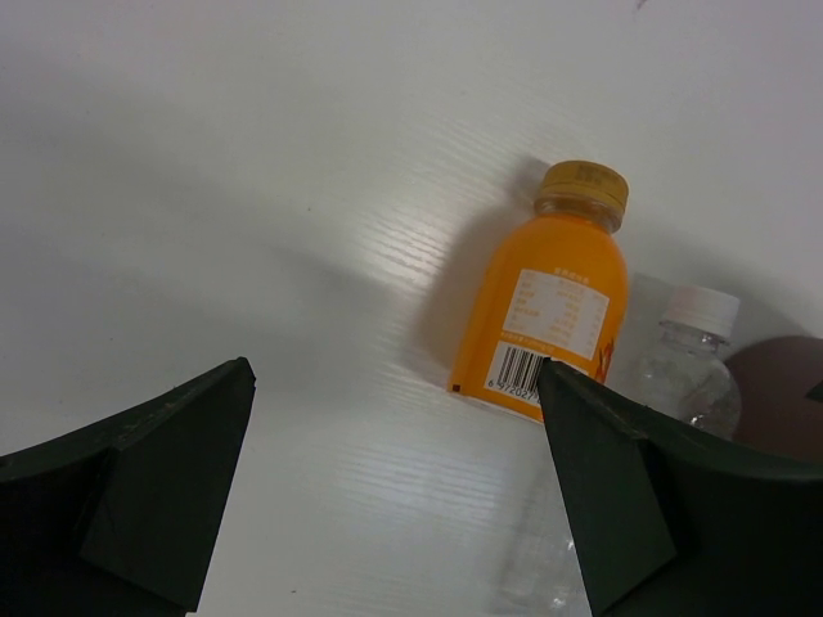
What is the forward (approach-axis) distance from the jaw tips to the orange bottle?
Roughly 48 millimeters ahead of the tips.
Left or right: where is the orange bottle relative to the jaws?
Hmm, right.
